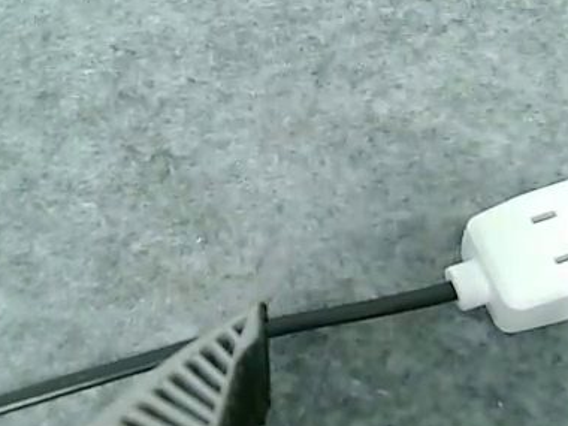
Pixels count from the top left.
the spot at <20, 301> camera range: 0.17 metres
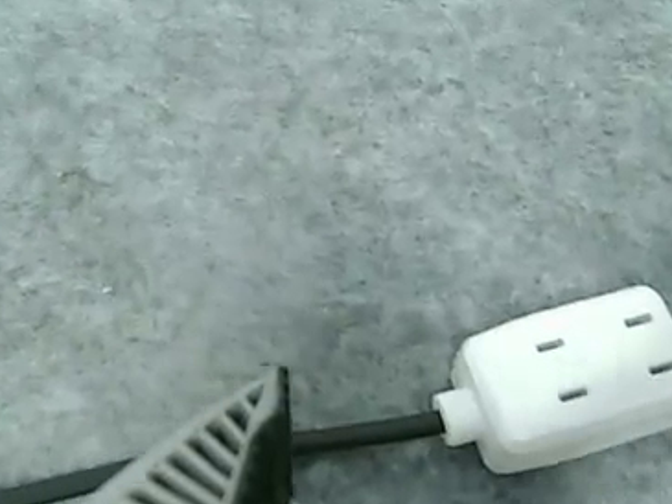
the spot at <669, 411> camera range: 0.16 metres
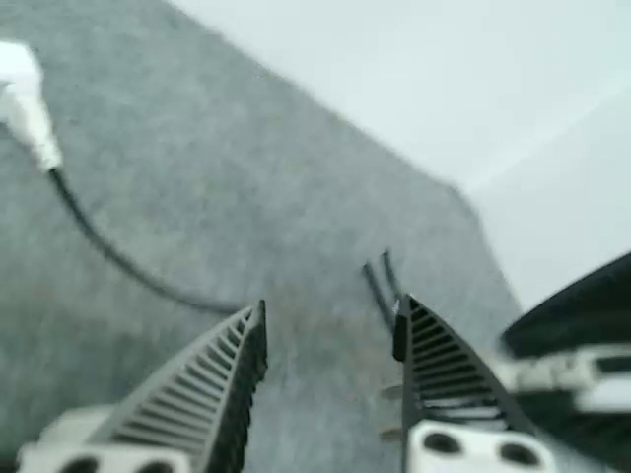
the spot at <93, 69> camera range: 0.22 metres
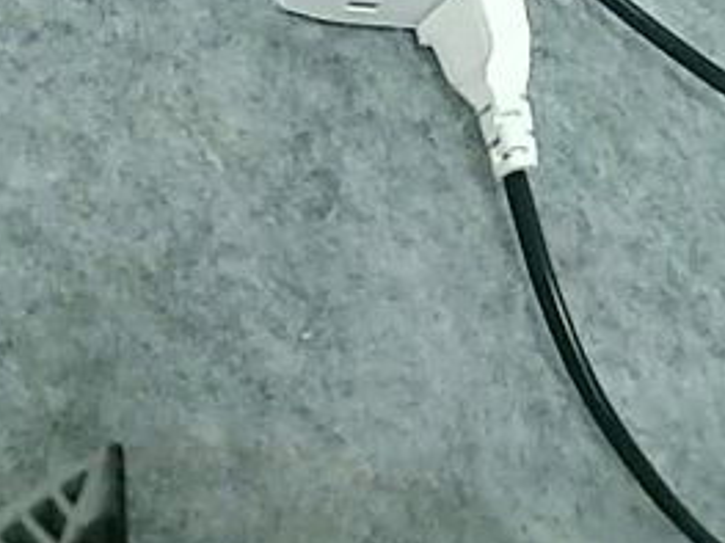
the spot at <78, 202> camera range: 0.18 metres
